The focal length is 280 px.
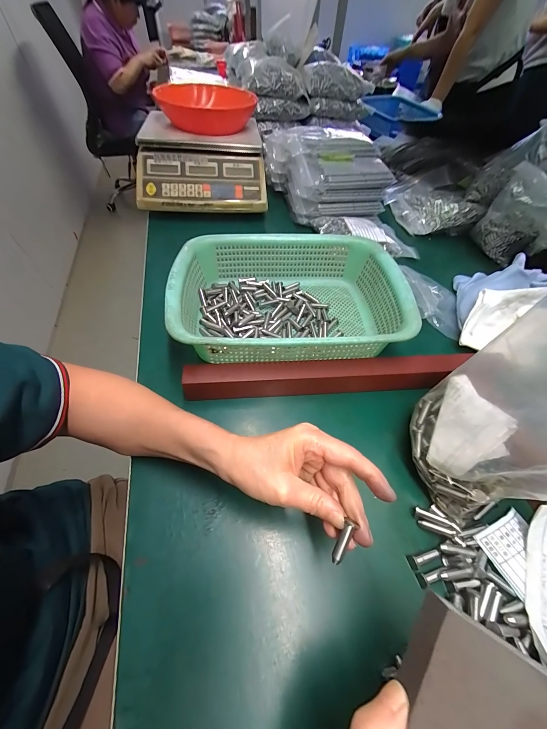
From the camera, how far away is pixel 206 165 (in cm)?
54.2

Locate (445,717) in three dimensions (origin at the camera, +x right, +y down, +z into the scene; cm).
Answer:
(7.9, 16.1, 12.6)

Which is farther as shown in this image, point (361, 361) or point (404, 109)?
point (404, 109)

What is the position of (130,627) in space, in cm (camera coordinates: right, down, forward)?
(-10.8, 19.9, 20.8)

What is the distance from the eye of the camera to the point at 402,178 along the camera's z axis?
2.412 ft

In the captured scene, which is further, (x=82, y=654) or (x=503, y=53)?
(x=503, y=53)

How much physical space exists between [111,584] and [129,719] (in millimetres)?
237

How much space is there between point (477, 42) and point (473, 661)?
5.307 ft

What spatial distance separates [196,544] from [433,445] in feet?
0.77

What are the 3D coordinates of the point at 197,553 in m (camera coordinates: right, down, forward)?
(-0.066, 0.163, 0.237)

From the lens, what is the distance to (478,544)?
252 millimetres

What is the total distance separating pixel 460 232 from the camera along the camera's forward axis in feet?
1.99

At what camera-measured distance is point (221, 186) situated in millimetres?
548

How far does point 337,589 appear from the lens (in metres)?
0.26

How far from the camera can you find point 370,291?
16.54 inches

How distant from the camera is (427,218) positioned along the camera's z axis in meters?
0.58

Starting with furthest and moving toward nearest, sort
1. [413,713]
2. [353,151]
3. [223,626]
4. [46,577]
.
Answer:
1. [353,151]
2. [46,577]
3. [223,626]
4. [413,713]

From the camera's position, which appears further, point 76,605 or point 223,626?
point 76,605

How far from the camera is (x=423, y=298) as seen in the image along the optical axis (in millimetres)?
413

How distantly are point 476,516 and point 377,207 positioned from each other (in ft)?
1.91

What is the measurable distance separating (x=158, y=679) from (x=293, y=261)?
0.47 meters

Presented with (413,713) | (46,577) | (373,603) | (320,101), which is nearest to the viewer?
(413,713)

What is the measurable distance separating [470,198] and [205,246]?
0.57 m
